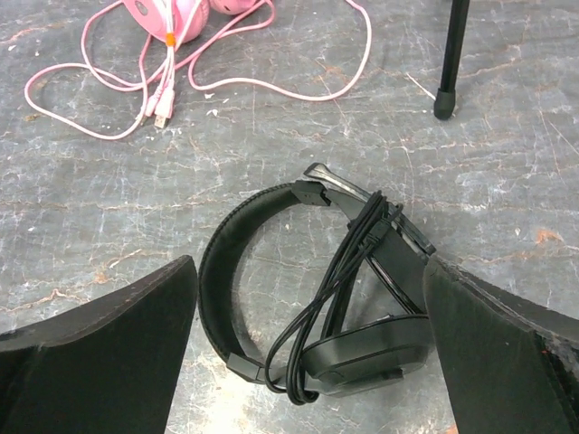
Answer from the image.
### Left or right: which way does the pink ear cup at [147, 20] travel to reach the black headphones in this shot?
Right

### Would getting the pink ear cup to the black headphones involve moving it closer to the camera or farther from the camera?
Closer

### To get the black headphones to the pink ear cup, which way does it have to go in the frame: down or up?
Up

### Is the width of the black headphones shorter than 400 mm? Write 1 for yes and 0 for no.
1

